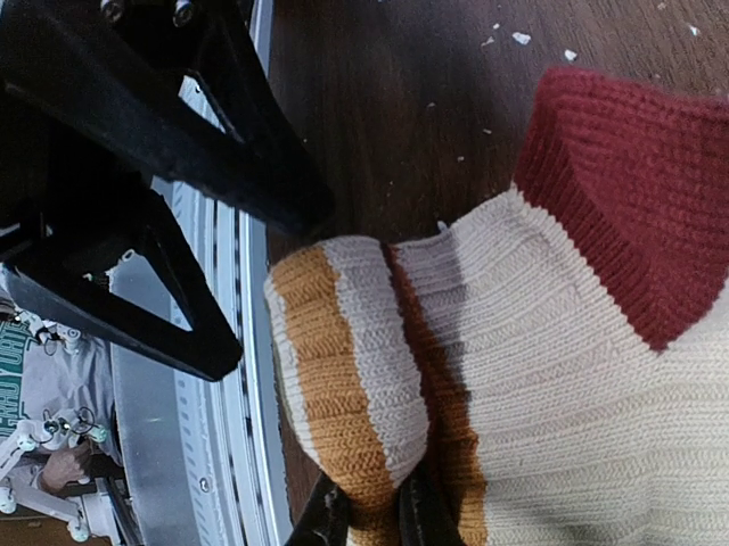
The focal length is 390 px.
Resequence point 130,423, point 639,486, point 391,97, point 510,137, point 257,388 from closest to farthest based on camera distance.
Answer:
1. point 639,486
2. point 510,137
3. point 391,97
4. point 257,388
5. point 130,423

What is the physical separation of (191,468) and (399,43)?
0.910ft

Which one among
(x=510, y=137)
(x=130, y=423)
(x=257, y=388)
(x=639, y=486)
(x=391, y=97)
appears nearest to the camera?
(x=639, y=486)

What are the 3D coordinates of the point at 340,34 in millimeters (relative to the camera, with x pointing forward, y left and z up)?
(135, 12, 94)

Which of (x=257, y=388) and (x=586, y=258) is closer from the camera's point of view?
(x=586, y=258)

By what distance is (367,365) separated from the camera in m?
0.074

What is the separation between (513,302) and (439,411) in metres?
0.030

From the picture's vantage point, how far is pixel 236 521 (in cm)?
18.5

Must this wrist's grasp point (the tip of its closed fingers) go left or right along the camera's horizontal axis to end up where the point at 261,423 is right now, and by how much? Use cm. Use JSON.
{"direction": "left", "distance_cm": 5.1}

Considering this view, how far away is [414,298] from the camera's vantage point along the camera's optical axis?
0.286ft

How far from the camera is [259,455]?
16.3 cm

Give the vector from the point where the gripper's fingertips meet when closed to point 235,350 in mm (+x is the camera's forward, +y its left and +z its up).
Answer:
(14, 41, 31)

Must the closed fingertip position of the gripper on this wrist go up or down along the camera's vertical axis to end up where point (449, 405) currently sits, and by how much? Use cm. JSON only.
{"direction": "up", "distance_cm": 2.4}

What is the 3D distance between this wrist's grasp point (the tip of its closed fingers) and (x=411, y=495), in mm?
21

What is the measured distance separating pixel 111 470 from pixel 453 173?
111.6cm

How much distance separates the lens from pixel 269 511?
0.156m

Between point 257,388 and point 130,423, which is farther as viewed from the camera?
point 130,423

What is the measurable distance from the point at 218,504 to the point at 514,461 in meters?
0.203

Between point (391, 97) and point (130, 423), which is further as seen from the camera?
point (130, 423)

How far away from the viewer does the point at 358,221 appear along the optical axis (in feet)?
0.400

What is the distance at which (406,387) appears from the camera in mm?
74

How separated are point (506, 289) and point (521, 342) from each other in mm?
12

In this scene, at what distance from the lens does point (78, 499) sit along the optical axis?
0.688m

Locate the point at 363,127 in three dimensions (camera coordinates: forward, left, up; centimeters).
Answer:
(12.2, 0.2, 4.7)

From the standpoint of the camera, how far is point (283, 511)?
0.496 ft

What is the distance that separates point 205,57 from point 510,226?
84mm

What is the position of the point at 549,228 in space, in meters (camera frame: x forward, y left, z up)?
(0.070, -0.035, 0.008)
